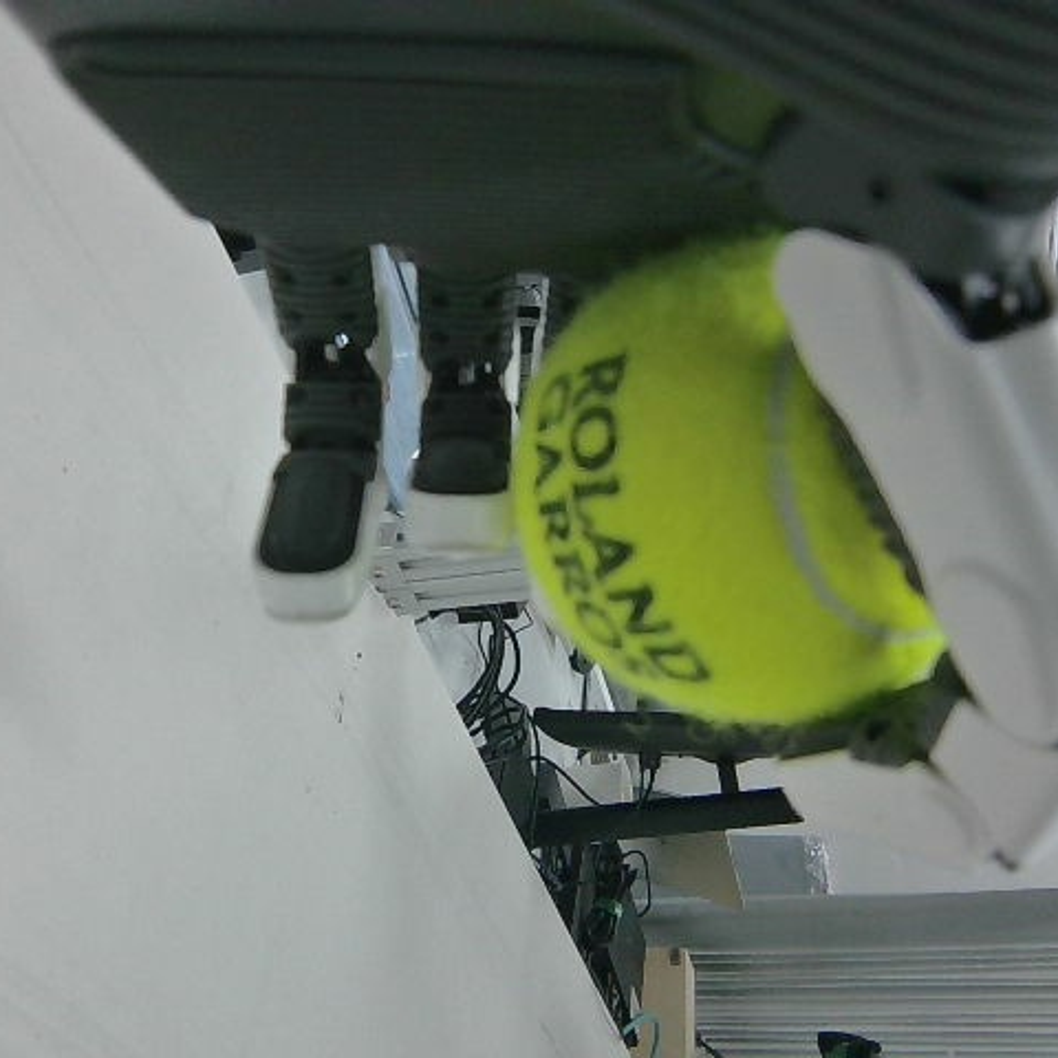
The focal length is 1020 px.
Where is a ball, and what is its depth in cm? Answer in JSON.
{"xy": [704, 549], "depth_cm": 11.6}
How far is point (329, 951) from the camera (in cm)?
59.5
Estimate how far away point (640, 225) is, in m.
0.10
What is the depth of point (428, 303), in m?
0.18
